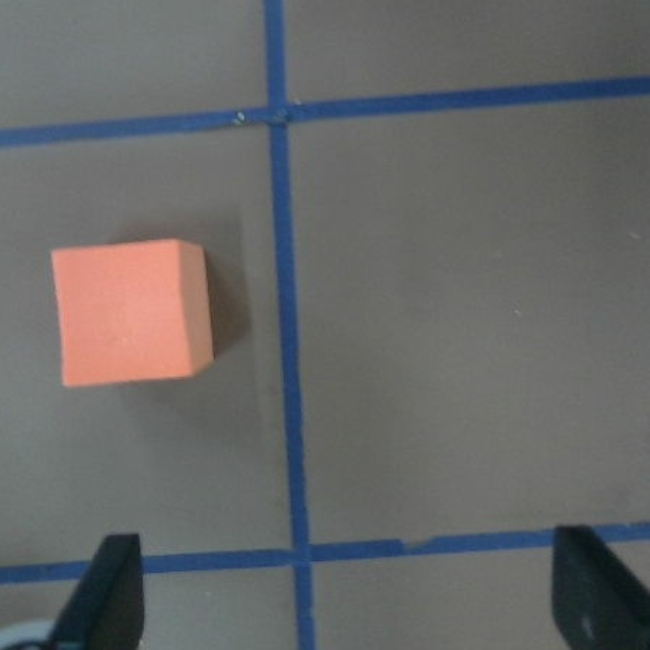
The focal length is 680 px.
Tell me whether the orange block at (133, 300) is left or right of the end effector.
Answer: Left
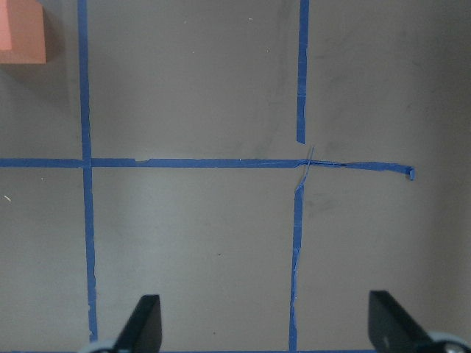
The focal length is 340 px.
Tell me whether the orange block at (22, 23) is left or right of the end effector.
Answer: Left
